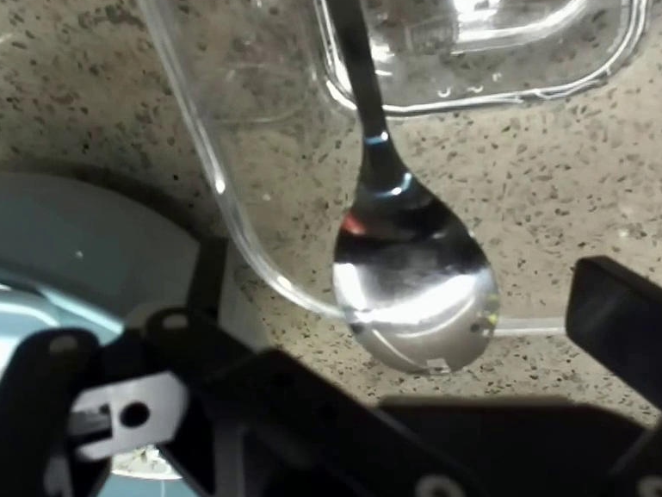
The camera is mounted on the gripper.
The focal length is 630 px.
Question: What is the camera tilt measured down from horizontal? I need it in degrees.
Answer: 46

